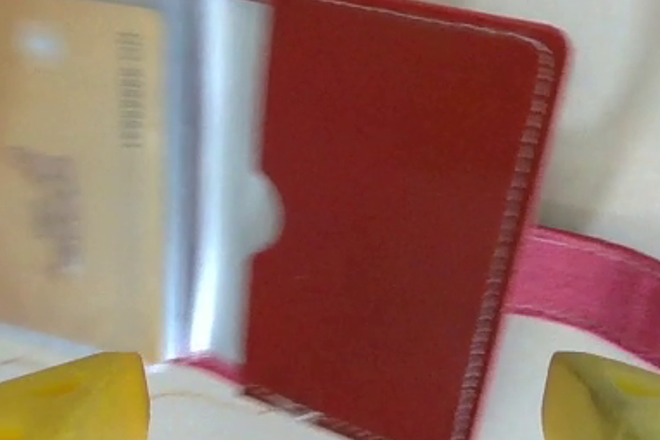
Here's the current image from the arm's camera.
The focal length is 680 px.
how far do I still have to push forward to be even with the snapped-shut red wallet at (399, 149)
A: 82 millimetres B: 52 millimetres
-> B
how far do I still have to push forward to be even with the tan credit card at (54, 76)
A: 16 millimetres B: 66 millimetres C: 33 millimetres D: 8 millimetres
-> B
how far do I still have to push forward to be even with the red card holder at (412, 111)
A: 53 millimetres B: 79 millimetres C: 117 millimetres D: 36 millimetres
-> A
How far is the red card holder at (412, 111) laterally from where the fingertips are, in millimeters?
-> right: 13 millimetres
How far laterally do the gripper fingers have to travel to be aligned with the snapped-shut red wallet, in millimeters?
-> right: 11 millimetres
